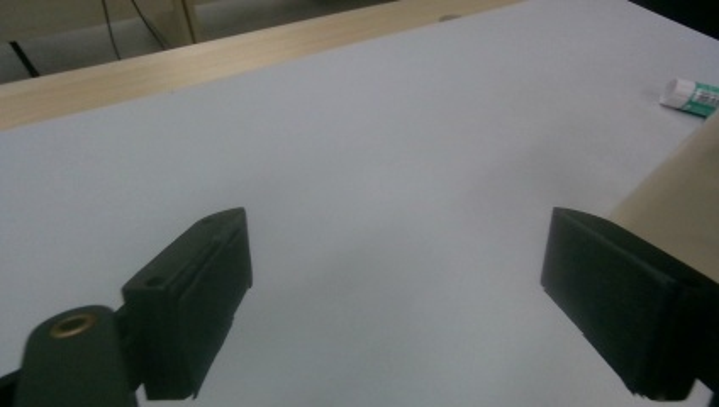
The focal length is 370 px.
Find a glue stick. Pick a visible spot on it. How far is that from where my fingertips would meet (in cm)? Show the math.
Where the fingertips would meet: pixel (391, 228), depth: about 11.4 cm
Glue stick: pixel (691, 95), depth: about 33.2 cm
Forward = object depth - fingertip depth = 33.2 - 11.4 = 21.8 cm
Right of the fingertips: about 29.1 cm
Down from the fingertips: about -10.5 cm
Total distance = sqrt(forward^2 + right^2 + down^2) = sqrt(21.8^2 + 29.1^2 + (-10.5)^2) = 37.8 cm
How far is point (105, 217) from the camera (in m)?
0.22
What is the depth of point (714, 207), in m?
0.17
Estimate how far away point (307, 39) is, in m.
0.41
